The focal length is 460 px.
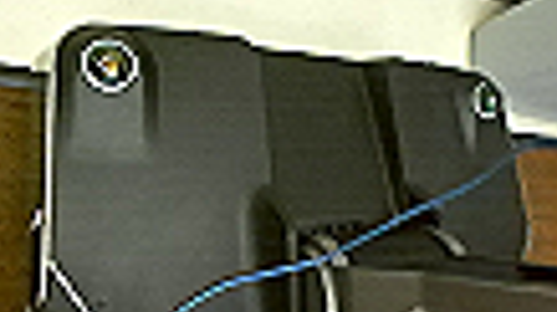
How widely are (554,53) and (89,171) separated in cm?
84.0

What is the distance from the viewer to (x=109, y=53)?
18.62 inches

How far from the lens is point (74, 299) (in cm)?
42.2

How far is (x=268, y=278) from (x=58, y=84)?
283 mm

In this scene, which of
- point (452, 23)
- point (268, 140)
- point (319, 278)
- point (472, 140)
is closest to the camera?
point (319, 278)

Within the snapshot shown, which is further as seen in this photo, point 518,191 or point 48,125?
point 518,191

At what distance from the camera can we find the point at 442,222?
24.22 inches

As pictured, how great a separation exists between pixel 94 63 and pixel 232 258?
0.241 m

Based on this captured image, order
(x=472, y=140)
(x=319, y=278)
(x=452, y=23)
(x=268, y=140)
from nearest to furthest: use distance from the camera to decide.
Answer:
(x=319, y=278) < (x=268, y=140) < (x=472, y=140) < (x=452, y=23)

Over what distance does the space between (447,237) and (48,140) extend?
42.3 centimetres

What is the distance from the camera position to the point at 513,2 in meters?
1.118

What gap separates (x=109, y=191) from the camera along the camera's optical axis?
45.8 centimetres

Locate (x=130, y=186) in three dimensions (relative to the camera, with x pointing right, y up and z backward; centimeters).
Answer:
(-14.7, -3.0, -46.6)

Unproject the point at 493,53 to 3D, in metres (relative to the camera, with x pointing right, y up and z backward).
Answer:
(0.464, 0.221, -0.988)

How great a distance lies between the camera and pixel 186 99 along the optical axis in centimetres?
50.8

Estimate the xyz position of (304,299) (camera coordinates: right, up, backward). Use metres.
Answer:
(0.025, -0.140, -0.452)

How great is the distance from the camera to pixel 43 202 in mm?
442

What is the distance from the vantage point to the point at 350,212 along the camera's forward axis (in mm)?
593

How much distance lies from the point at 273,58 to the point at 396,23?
0.523 metres

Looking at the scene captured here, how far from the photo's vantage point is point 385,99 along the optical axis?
63.8 cm

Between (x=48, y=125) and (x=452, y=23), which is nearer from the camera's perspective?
(x=48, y=125)

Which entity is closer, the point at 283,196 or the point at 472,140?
the point at 283,196

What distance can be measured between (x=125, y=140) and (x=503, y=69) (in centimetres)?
81.4
